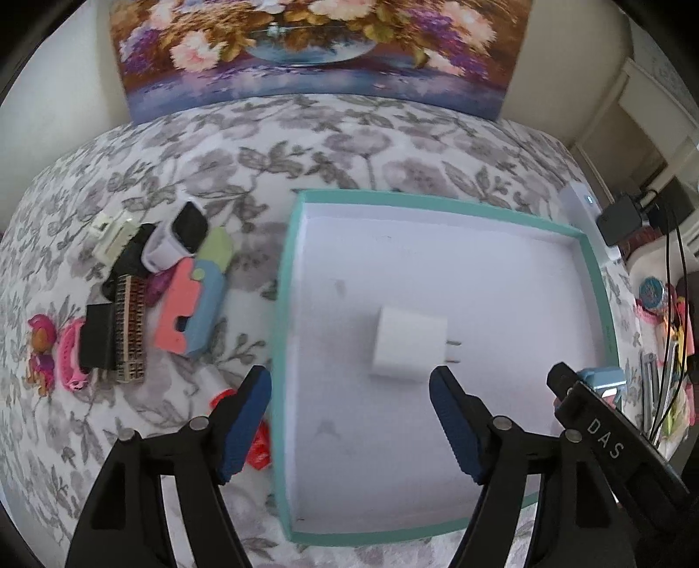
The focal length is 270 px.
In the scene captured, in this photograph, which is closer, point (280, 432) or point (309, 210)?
point (280, 432)

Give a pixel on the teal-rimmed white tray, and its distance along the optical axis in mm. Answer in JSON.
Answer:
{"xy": [283, 280], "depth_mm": 158}

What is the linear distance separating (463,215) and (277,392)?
192 millimetres

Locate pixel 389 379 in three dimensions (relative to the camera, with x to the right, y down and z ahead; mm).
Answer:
(27, 51, 168)

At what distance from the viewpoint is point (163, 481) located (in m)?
0.130

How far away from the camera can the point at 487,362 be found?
0.175 meters

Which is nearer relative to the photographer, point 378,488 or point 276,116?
point 378,488

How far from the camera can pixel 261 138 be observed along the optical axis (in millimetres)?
245

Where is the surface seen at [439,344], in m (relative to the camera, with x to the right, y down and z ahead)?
(0.053, 0.026, 0.150)

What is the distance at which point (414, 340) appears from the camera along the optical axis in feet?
0.491

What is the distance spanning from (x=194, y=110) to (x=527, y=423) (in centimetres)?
54.2

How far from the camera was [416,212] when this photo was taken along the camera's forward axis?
0.660 ft

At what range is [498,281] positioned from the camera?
0.199 metres

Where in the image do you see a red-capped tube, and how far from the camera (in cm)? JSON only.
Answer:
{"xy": [260, 450], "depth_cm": 13.3}

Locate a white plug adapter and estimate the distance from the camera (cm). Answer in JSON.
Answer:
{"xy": [410, 343], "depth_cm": 14.9}

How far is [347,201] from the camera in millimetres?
191

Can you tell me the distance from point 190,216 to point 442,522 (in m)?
0.292

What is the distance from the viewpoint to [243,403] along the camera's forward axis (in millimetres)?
81

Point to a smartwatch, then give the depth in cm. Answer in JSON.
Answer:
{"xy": [179, 238], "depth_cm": 16.1}

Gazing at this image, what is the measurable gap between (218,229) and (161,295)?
0.072 meters

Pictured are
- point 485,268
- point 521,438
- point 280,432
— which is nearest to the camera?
point 521,438
